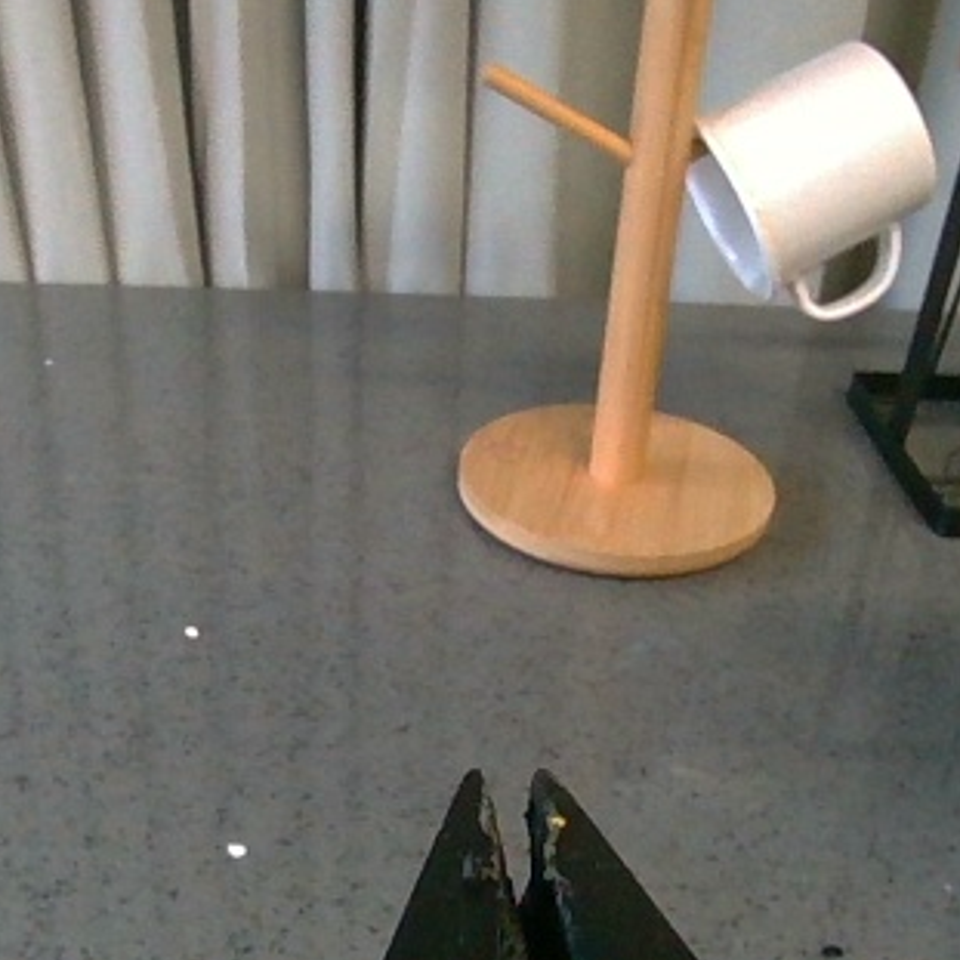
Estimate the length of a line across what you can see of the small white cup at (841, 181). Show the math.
Physical span ≈ 8.5 cm
Opposite edges: (717, 248), (927, 136)
Span in the image = sqrt((927 - 717)^2 + (248 - 136)^2) = 238 px
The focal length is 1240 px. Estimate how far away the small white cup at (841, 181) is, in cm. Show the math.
Distance from the camera = focal length * physical span / span in the image = 1240 * 8.5 / 238 = 44.3 cm
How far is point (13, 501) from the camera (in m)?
0.496
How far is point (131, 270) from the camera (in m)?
0.709
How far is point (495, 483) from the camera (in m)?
0.496
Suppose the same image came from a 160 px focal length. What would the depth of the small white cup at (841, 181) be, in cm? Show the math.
Distance from the camera = focal length * physical span / span in the image = 160 * 8.5 / 238 = 5.7 cm
